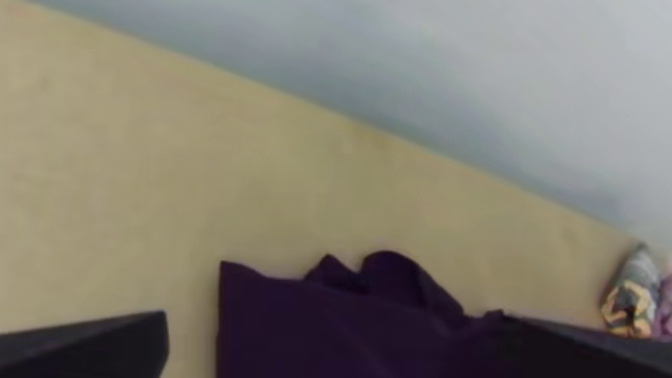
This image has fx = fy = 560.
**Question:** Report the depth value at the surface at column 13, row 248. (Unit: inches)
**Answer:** approximately 12.1 in

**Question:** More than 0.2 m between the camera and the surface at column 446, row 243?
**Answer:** yes

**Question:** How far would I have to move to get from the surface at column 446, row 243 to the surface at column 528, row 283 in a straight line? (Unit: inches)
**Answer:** approximately 4.9 in

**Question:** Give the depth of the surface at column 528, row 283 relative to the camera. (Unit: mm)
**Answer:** approximately 570 mm

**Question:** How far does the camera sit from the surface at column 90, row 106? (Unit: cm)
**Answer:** approximately 37.5 cm

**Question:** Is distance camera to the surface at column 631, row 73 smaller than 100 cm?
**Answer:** yes

